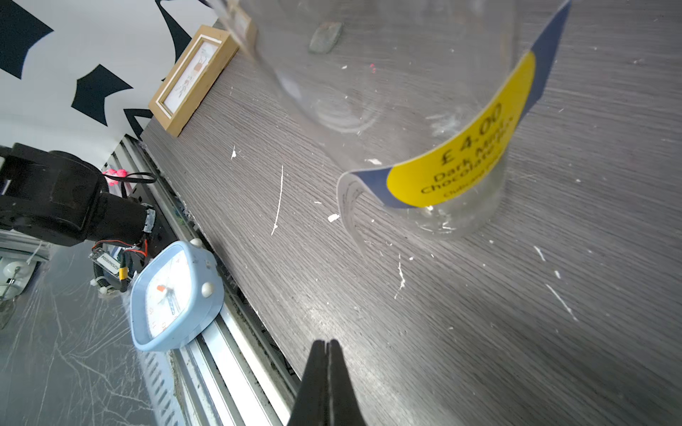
In camera coordinates, pixel (288, 297) has a depth of 22 centimetres.
In camera coordinates, pixel (63, 69) has a depth of 44 centimetres.
In camera coordinates, pixel (129, 70) has a depth of 50 centimetres.
In camera coordinates, pixel (247, 112) has a depth of 34 centimetres.
In camera coordinates, pixel (96, 286) has a depth of 38 centimetres.
In camera coordinates, pixel (82, 315) has a depth of 37 centimetres.
The distance from the camera to pixel (63, 96) is 45 centimetres.
